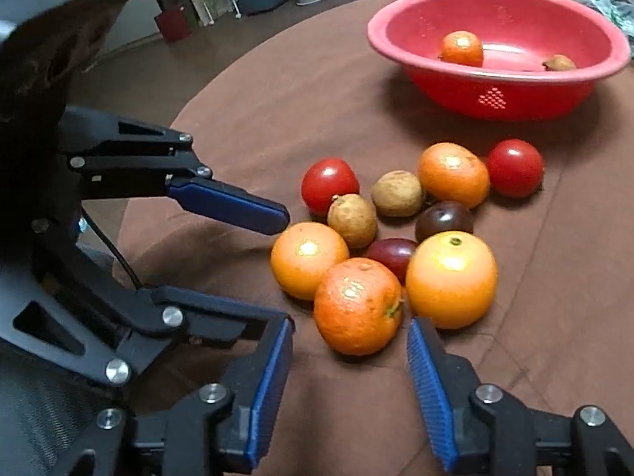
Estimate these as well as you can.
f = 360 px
Of the small brown fruit seen at x=396, y=194 and the orange seen at x=451, y=279, which object has the smaller physical size?
small brown fruit
Please say whether the red bowl seen at x=522, y=27 appears left or right of the small brown fruit seen at x=396, y=194 in the photo.
right
Camera-relative depth: does the small brown fruit seen at x=396, y=194 move closer or farther to get to the red bowl seen at x=522, y=27?
farther
Please state how far the red bowl seen at x=522, y=27 has to travel left/right, up/down and forward/back, in directions relative to the camera, to get to the orange seen at x=451, y=279. I need it in centimeters. Use signs: + is right and up and forward.
-12.1, -20.4, -13.1
If the small brown fruit seen at x=396, y=194 were slid to the red bowl seen at x=522, y=27, which way would it move in the image, down or up?
up
